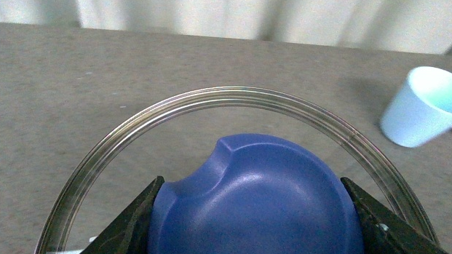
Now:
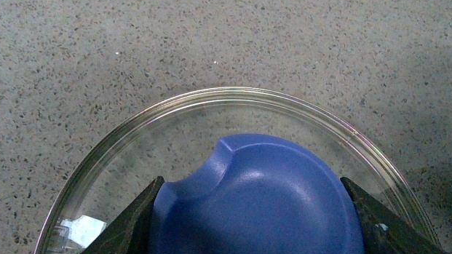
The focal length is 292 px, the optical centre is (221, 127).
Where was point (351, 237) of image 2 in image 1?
on the gripper
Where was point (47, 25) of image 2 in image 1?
out of view
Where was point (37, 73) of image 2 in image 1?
out of view
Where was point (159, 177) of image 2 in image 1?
on the gripper
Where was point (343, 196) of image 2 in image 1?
on the gripper
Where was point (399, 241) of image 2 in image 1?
on the gripper
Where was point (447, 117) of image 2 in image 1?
hidden
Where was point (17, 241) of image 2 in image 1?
out of view
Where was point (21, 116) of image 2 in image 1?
out of view
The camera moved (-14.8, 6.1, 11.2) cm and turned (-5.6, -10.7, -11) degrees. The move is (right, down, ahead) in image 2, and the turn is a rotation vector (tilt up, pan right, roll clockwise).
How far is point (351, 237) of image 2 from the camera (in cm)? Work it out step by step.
Same point in image 1: it moves with the camera, so can't triangulate
Estimated depth ≈ 7.9 cm
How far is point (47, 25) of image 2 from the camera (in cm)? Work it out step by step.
Same point in image 1: out of view, so can't triangulate
Estimated depth ≈ 20.5 cm
